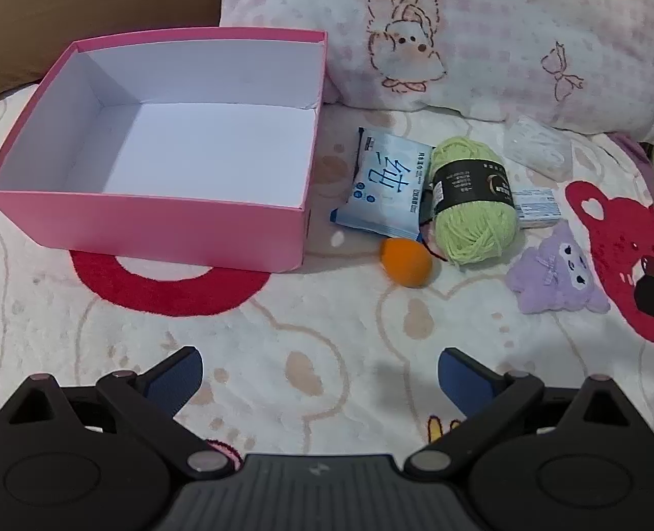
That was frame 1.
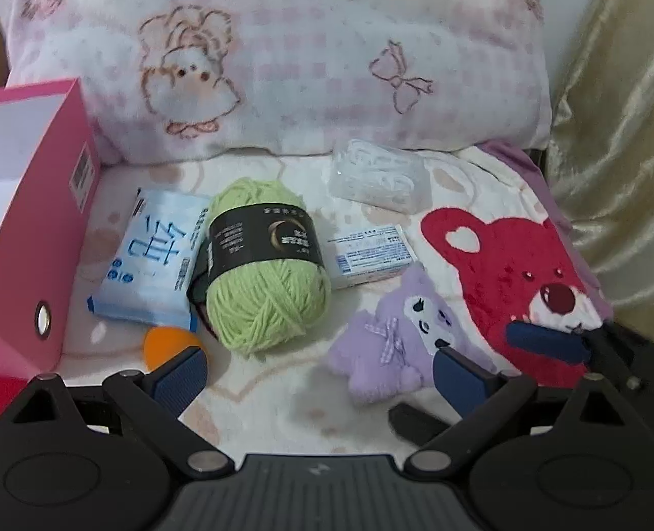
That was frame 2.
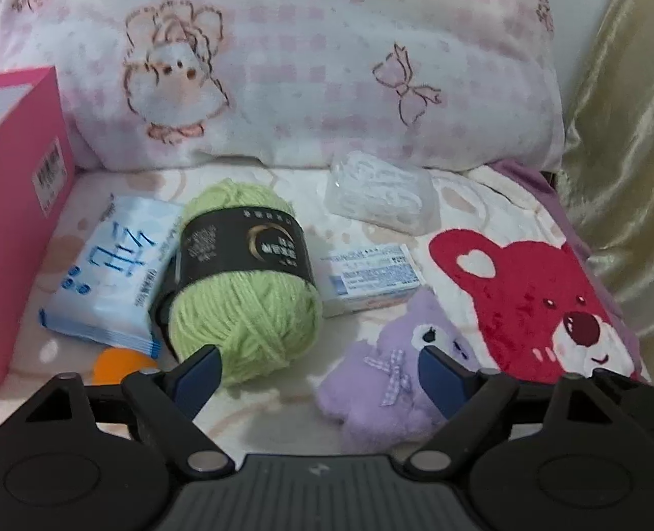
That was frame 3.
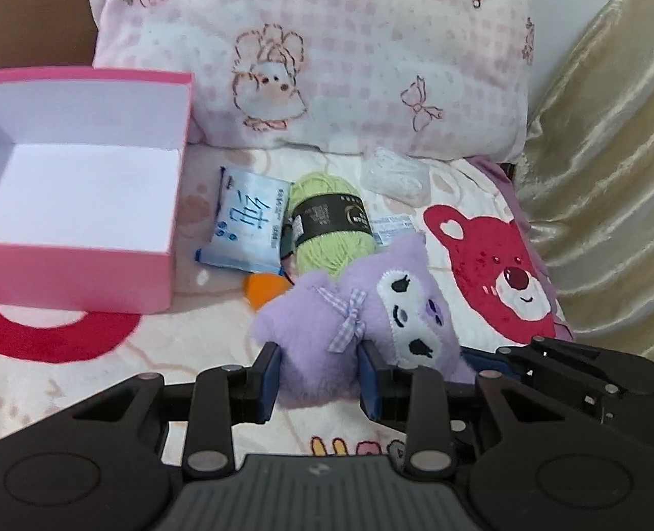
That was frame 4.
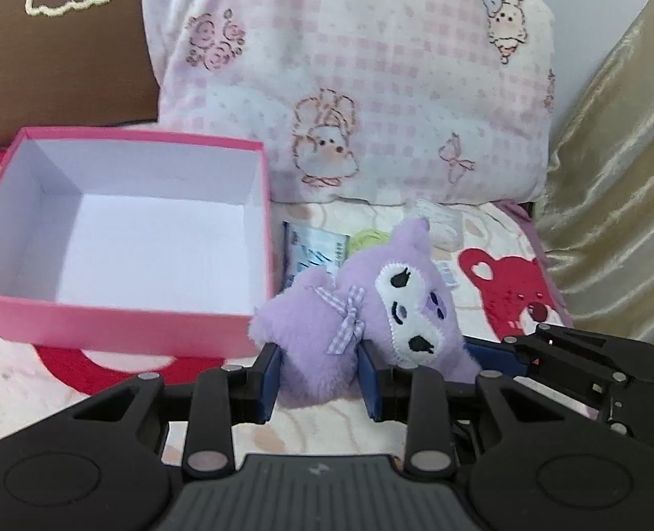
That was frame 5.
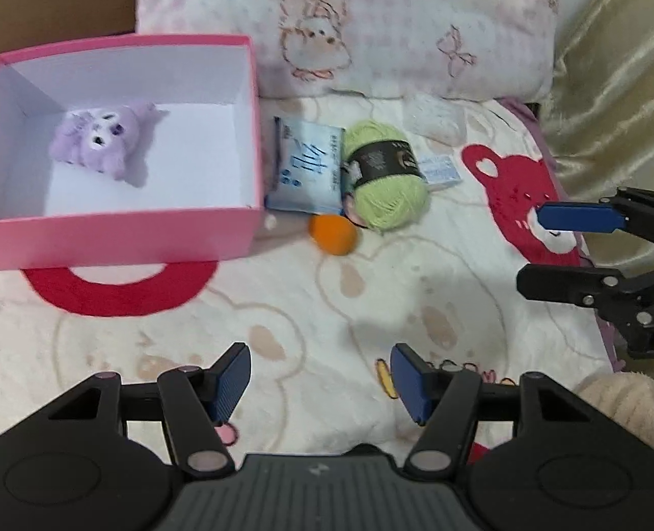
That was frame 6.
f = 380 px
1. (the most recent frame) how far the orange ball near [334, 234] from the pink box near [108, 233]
Approximately 214 mm.
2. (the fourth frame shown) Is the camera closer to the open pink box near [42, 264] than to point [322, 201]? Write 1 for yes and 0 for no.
1
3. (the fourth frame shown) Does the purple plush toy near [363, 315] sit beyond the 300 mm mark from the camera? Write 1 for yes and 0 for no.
0
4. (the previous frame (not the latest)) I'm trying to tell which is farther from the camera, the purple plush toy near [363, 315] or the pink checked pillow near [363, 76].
It would be the pink checked pillow.
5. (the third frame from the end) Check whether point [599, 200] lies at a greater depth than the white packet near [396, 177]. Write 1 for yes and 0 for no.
1
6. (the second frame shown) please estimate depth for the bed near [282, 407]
Close to 237 mm.
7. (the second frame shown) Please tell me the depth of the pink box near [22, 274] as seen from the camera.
Roughly 166 mm.
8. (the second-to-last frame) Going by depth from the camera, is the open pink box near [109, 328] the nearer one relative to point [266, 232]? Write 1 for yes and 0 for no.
1
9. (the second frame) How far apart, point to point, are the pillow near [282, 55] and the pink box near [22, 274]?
Estimated: 285 mm.
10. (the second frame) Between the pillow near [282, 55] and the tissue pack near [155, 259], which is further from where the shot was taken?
It would be the pillow.
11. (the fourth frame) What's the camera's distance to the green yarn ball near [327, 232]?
It's roughly 346 mm from the lens.
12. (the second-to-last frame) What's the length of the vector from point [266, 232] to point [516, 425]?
300 mm
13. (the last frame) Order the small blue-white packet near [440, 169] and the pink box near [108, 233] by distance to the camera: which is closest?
The pink box is closest.
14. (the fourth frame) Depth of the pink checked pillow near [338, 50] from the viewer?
410 mm.
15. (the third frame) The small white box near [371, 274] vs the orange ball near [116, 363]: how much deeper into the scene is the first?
Around 84 mm deeper.
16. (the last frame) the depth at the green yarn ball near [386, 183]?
That's 374 mm.
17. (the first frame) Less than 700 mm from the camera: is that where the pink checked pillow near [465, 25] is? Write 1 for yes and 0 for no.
1
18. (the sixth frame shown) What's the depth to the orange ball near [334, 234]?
The orange ball near [334, 234] sits about 380 mm away.
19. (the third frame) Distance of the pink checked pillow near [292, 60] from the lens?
294 mm.
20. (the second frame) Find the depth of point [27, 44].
I'd say 236 mm.
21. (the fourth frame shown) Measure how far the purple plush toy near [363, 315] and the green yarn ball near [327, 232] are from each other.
It comes to 193 mm.
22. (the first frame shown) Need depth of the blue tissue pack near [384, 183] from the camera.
354 mm, roughly.
